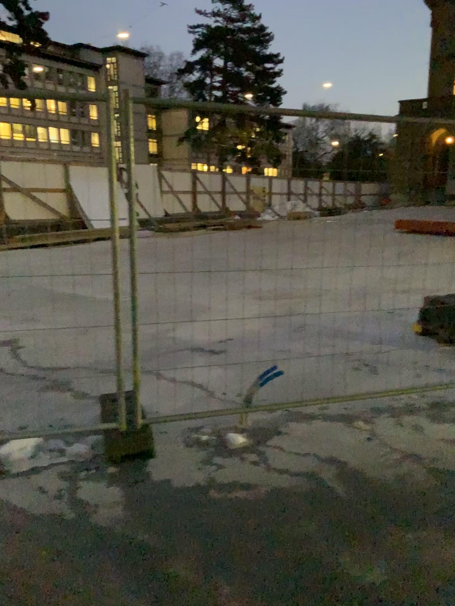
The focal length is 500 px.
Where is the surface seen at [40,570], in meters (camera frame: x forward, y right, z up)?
(2.01, -0.75, -1.10)

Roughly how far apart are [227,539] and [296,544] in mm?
303

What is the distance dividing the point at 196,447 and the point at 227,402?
0.67 m

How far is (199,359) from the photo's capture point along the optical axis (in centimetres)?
439

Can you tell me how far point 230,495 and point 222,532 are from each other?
11.1 inches

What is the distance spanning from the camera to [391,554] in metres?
2.16

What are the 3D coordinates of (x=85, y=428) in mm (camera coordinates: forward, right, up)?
(3051, -859, -805)

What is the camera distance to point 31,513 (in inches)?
92.6

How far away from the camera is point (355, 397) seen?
12.2 feet

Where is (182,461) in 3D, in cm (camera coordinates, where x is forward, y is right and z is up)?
(282, -25, -93)

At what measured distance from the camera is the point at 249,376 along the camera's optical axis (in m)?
4.08

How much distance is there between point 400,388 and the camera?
390 centimetres

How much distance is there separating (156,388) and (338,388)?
55.3 inches

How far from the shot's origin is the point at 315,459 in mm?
2891

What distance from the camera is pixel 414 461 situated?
2.89 meters

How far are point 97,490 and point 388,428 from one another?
1.87 m

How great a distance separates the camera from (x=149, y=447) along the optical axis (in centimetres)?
294
